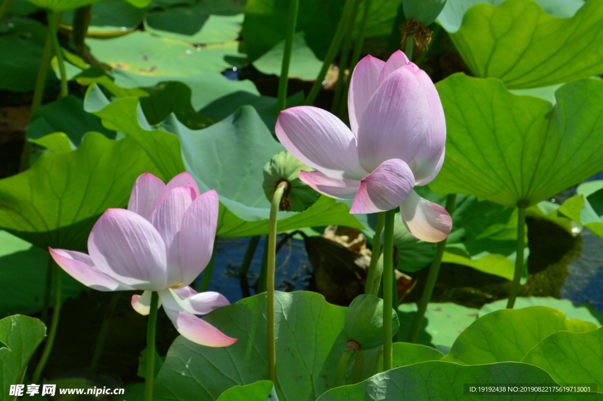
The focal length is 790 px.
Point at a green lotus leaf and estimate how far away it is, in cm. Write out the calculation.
Location: (510, 334)
Edges: (442, 358), (595, 324)
Size in the image = √((595 - 442)² + (358 - 324)²) = 157 px
True size ≈ 21.4 cm
Depth = focal length × true size / size in the image = 790 × 21.4 / 157 = 107.7 cm
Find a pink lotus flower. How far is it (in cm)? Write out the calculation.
Location: (377, 145)
Edges: (348, 96), (447, 233)
Size in the image = √((447 - 348)² + (233 - 96)²) = 169 px
True size ≈ 18.2 cm
Depth = focal length × true size / size in the image = 790 × 18.2 / 169 = 85.1 cm
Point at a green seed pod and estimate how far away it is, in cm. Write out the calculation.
Location: (291, 176)
Edges: (272, 156), (305, 209)
Size in the image = √((305 - 272)² + (209 - 156)²) = 62 px
True size ≈ 7.7 cm
Depth = focal length × true size / size in the image = 790 × 7.7 / 62 = 98.1 cm
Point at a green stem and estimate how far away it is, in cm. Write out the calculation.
Location: (271, 280)
Edges: (275, 385), (280, 182)
Size in the image = √((280 - 275)² + (385 - 182)²) = 203 px
True size ≈ 25.0 cm
Depth = focal length × true size / size in the image = 790 × 25.0 / 203 = 97.3 cm
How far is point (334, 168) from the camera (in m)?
0.862
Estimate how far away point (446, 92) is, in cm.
134.2
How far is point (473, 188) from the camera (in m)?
1.409
